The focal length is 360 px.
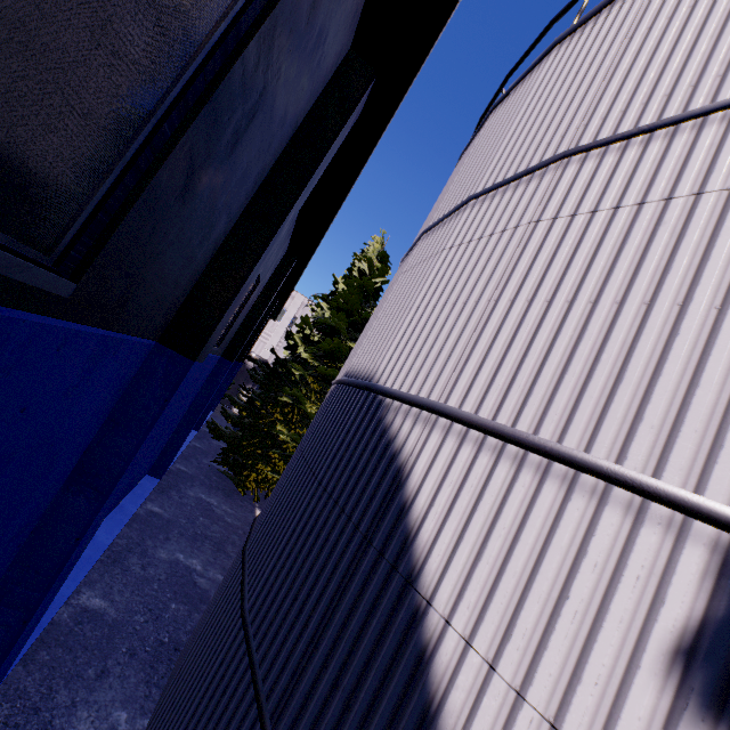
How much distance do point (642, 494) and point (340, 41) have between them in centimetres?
578

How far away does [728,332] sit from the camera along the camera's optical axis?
2.21m

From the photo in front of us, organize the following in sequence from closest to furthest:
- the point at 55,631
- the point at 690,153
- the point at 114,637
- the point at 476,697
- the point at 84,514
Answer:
1. the point at 476,697
2. the point at 690,153
3. the point at 84,514
4. the point at 55,631
5. the point at 114,637

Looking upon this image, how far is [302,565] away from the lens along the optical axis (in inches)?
154

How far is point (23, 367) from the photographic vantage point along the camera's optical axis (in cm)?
219

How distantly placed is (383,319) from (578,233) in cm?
312

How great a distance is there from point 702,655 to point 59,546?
582 cm

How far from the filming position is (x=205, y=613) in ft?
21.1

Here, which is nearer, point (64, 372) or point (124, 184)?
point (124, 184)

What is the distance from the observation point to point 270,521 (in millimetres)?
5422

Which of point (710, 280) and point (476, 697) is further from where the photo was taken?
point (710, 280)

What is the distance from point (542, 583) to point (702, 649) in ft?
2.34

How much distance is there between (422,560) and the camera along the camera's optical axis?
9.30ft

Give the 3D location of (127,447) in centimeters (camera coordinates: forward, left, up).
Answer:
(448, 292, -102)

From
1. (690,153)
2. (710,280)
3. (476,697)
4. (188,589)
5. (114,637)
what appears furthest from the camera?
(188,589)

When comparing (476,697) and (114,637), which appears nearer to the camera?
(476,697)

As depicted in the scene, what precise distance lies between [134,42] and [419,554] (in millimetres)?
3596

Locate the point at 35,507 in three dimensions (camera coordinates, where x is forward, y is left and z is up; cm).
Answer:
(386, 348, -150)

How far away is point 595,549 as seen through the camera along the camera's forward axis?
213 cm

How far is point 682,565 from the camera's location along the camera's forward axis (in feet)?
6.20

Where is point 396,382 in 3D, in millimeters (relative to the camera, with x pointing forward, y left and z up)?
(4316, -371, -209)

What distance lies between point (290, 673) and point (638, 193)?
5.11 metres

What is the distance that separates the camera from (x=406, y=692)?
2.45 m
